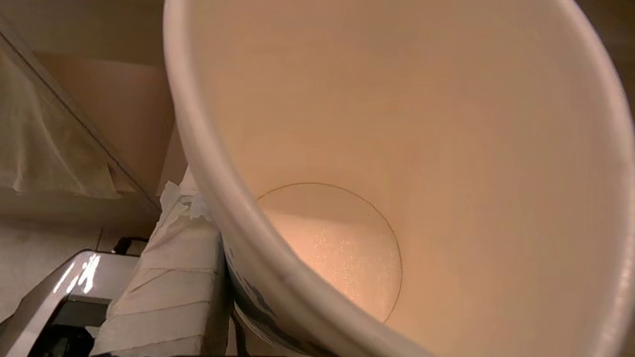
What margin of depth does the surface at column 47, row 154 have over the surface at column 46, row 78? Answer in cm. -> roughly 26.8 cm
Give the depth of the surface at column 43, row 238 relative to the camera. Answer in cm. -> roughly 105.8 cm
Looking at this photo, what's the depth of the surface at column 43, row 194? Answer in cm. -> roughly 79.5 cm
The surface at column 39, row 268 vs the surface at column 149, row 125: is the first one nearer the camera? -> no
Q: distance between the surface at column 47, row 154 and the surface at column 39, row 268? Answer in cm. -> roughly 52.9 cm
